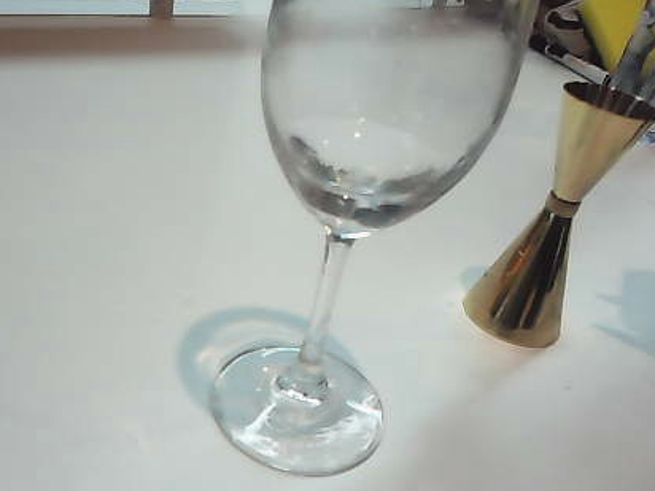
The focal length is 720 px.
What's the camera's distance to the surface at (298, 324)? Approximately 35.2 centimeters.
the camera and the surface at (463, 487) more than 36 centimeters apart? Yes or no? No
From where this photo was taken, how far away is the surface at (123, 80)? About 57.2 centimeters from the camera.
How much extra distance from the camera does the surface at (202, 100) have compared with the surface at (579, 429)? I'd say 23.8 centimeters.
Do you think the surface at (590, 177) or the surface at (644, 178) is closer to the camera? The surface at (590, 177) is closer.
